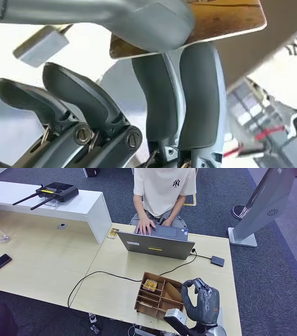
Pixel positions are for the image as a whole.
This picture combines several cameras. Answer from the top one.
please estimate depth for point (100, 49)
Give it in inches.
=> About 26.7 in
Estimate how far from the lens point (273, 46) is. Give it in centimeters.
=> About 30.7 cm
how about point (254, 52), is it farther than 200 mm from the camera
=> Yes
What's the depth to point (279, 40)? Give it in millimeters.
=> About 306 mm
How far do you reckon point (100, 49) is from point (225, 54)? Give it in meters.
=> About 0.384 m
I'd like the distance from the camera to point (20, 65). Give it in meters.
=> About 0.581 m
